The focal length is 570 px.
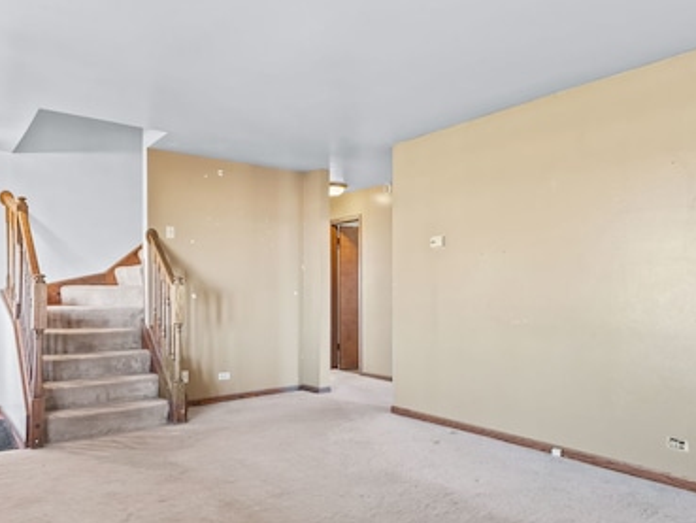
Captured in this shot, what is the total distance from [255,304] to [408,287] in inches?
80.4

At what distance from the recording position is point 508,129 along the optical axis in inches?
174

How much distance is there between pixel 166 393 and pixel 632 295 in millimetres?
4069

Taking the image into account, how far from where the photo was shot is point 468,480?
3.41 metres

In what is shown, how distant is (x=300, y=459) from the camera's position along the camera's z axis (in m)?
3.94

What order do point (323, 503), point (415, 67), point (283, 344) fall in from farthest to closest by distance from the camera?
point (283, 344)
point (415, 67)
point (323, 503)

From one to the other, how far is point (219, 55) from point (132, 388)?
306 centimetres

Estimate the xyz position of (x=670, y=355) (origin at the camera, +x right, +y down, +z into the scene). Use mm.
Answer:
(1992, 580, 3215)

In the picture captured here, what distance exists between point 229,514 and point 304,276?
405 cm

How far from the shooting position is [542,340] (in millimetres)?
4039

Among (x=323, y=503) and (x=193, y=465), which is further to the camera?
(x=193, y=465)

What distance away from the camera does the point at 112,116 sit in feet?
16.2

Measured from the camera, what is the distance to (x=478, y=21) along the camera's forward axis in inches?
119

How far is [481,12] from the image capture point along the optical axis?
9.61ft

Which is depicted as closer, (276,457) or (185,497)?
(185,497)

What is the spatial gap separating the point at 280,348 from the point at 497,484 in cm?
381

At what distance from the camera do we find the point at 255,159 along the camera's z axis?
640cm

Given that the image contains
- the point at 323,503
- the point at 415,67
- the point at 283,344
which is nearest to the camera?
the point at 323,503

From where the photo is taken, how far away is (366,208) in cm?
826

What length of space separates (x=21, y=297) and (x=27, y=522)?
2439 mm

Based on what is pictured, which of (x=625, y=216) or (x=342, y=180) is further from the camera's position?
(x=342, y=180)

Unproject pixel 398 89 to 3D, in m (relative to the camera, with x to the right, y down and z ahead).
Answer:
(0.39, -1.21, 4.08)

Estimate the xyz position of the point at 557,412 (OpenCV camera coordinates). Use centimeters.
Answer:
(153, 110, 390)
